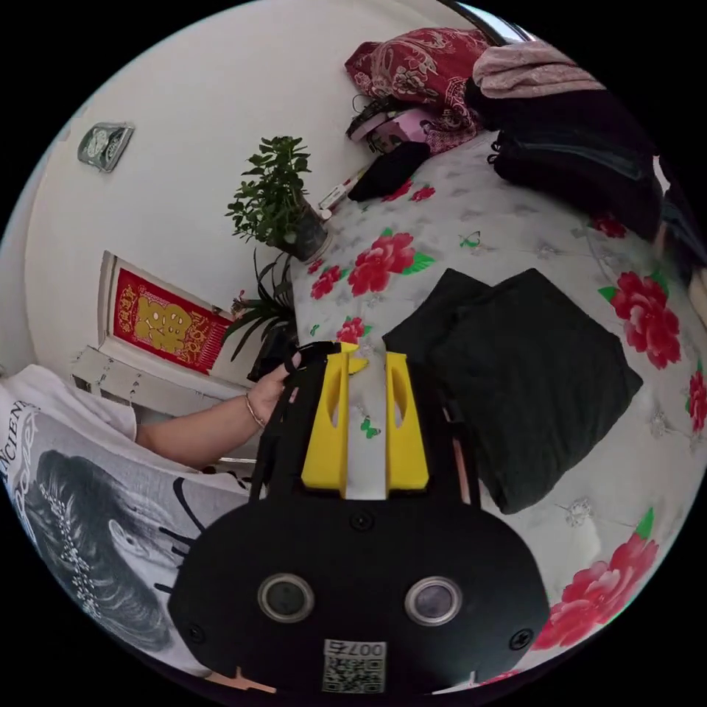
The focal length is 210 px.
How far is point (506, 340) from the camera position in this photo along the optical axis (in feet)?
0.695

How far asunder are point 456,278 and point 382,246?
258 mm

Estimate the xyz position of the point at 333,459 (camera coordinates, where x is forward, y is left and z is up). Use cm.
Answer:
(6.6, 0.8, -3.4)

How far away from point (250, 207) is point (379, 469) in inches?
32.27

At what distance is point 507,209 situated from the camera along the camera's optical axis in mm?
260

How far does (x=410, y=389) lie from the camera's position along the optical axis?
0.090 metres

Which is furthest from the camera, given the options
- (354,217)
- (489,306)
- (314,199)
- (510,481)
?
(314,199)

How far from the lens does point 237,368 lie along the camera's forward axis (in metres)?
1.717

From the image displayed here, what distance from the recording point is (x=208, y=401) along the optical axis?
5.323ft

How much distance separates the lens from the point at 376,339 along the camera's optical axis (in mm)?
363

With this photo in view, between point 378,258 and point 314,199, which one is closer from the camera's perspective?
point 378,258

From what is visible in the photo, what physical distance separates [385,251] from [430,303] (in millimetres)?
226

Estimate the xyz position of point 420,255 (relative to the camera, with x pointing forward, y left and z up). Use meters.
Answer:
(0.365, -0.129, 0.207)

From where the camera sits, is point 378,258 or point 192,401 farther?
point 192,401

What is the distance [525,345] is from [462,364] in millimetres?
83

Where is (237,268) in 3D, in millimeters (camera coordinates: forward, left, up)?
(988, 662, 516)

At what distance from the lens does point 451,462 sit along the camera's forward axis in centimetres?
6.2

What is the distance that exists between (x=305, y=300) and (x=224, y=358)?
1.395 meters

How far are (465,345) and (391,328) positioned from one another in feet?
0.450

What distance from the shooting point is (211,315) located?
4.326ft

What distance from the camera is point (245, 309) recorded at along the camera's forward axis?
3.443 ft

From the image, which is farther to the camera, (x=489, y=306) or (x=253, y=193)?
(x=253, y=193)

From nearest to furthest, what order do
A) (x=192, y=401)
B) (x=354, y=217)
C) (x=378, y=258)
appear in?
(x=378, y=258) → (x=354, y=217) → (x=192, y=401)
